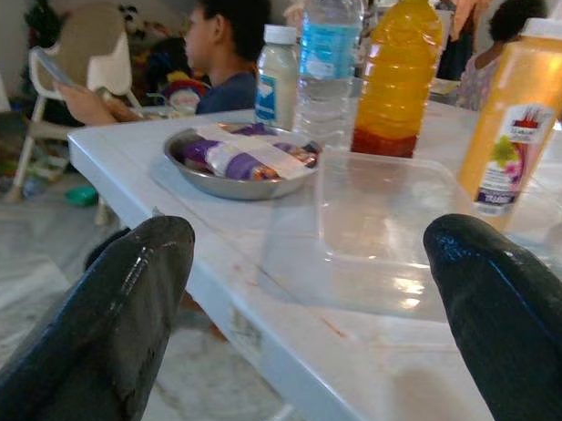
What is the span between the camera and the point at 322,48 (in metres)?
0.42

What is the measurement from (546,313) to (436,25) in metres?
0.34

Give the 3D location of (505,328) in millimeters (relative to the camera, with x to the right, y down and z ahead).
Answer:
(42, 22, 69)

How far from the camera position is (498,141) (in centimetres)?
30.0

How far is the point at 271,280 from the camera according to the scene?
27.8 centimetres

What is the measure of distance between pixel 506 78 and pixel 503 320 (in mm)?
284

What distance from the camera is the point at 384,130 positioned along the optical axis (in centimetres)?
38.1

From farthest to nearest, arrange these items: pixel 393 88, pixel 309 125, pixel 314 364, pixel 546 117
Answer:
pixel 309 125, pixel 393 88, pixel 546 117, pixel 314 364

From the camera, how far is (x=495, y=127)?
0.984 ft

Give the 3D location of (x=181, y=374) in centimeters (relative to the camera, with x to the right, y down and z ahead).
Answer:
(-27.5, 45.2, 102.6)

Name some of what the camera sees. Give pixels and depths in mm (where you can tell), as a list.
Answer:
- metal plate (236,188): 348 mm
- blue-labelled water bottle (324,63)
- clear plastic container (391,223)
- small white bottle (277,76): 486 mm

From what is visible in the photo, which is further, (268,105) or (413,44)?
(268,105)

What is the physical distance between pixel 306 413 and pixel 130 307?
0.620ft

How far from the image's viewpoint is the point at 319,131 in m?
0.47

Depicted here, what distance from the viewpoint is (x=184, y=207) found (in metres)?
0.36

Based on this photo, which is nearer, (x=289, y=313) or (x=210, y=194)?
(x=289, y=313)

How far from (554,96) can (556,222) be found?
0.585 ft

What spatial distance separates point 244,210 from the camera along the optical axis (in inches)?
14.36
